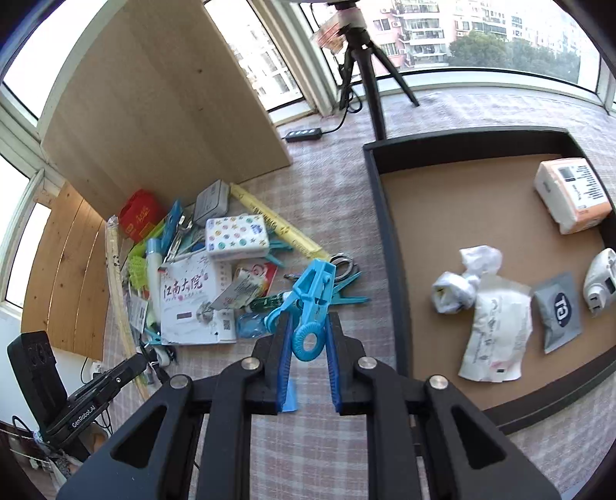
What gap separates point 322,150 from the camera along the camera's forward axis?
1.137ft

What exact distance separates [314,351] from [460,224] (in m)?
0.21

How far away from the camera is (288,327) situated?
0.11 metres

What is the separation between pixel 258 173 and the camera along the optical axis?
1.228 ft

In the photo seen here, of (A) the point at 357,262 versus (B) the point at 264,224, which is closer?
(A) the point at 357,262

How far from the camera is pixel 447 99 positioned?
29.7 cm

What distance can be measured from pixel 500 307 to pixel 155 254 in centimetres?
45.0

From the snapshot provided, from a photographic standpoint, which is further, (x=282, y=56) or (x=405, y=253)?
(x=282, y=56)

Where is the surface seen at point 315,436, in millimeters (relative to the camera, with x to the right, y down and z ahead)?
(7, 187, 194)

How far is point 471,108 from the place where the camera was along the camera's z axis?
0.27 m

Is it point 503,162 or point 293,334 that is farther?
point 503,162

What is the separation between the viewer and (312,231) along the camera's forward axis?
11.53 inches

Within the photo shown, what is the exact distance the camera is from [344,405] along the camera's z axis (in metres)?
0.06

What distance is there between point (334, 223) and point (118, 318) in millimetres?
272

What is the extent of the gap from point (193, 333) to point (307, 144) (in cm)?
33.4

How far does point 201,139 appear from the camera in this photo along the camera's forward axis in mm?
315

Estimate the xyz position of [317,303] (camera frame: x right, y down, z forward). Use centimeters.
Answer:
(0.4, 2.3, 11.7)

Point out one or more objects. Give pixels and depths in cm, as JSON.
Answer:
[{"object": "blue plastic clothes peg", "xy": [312, 296], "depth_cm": 11.4}]
